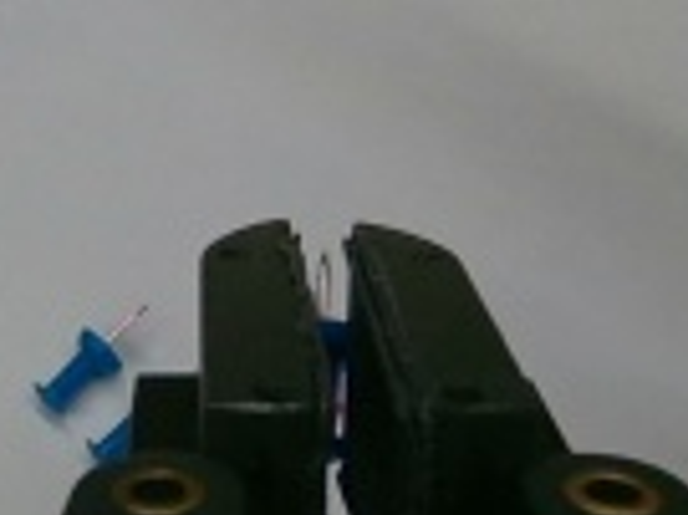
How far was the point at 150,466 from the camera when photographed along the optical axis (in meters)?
0.074

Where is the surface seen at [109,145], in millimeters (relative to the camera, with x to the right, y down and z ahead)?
(-44, -21, 204)

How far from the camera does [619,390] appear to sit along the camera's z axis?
177mm

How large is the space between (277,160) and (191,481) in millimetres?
134

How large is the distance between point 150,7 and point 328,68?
0.041 metres

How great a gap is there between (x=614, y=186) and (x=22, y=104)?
111 mm

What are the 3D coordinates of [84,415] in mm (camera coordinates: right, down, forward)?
(-41, 25, 172)

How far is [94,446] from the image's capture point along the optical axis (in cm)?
16.7

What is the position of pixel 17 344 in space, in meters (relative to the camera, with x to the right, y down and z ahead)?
(-0.054, 0.014, 0.178)

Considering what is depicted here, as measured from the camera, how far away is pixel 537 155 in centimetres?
20.5

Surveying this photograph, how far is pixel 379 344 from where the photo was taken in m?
0.090

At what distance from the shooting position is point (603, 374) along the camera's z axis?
179mm

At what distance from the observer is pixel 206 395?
0.265 ft

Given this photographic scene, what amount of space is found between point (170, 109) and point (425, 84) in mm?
49

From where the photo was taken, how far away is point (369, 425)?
9.1cm

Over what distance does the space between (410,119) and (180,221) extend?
1.88 inches

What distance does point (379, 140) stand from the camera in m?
0.206
